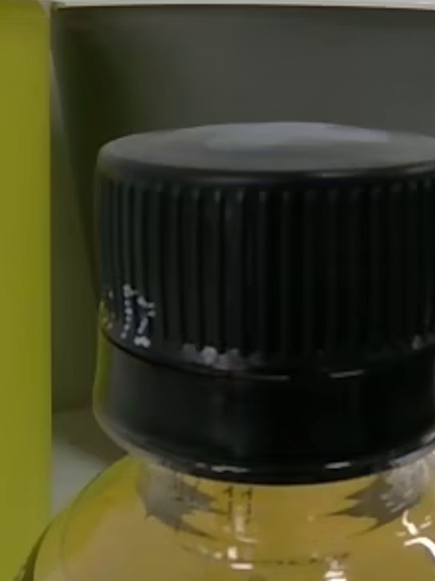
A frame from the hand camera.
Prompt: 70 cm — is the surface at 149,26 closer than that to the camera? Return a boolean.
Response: true

